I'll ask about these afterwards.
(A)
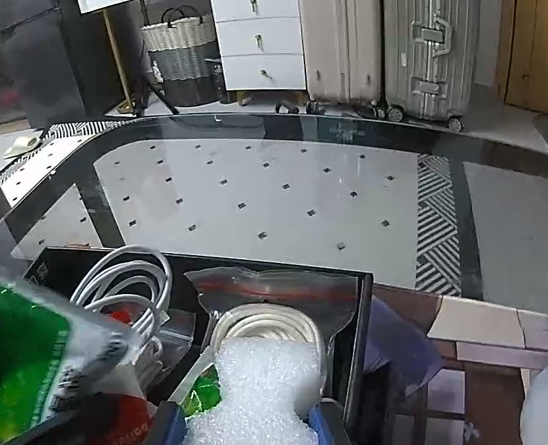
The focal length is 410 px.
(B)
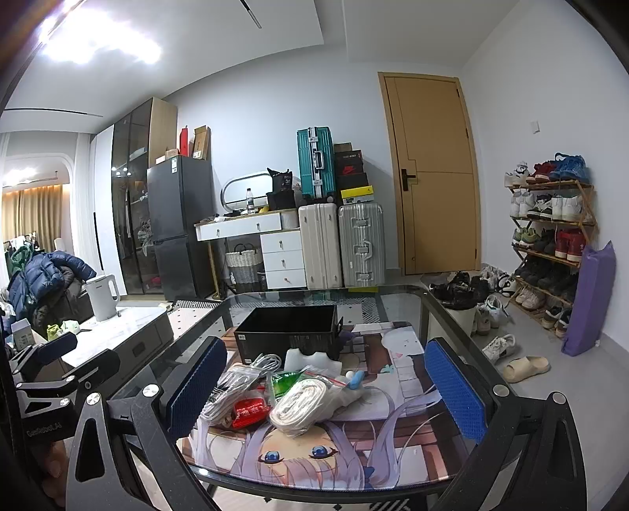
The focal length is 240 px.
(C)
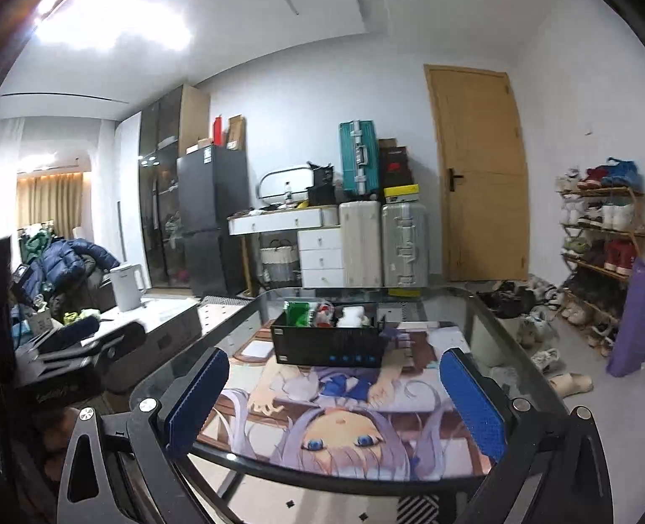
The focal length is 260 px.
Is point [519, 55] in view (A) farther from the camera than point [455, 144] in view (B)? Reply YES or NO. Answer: NO
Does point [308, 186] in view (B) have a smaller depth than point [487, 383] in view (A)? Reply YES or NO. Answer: NO
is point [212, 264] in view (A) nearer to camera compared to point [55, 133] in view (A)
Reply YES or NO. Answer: YES
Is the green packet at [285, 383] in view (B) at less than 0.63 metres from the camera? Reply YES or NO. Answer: YES
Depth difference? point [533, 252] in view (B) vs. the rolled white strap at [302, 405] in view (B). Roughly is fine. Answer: 0.8 metres
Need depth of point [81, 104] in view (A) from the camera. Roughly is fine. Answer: 1.8 metres
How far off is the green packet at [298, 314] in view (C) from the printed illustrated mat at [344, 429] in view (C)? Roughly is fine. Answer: 0.2 metres
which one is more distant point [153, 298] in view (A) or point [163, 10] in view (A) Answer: point [163, 10] in view (A)
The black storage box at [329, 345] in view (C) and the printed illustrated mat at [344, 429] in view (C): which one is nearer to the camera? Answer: the printed illustrated mat
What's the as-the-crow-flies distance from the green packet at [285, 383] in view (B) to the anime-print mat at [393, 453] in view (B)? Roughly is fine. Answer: 0.2 metres
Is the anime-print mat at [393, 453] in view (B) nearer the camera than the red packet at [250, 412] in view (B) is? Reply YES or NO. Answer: YES
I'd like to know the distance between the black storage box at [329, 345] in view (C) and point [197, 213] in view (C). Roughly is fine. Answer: 2.2 metres
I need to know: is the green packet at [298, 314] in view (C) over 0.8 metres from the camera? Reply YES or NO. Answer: NO
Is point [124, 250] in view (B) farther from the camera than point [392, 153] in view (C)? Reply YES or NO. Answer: YES
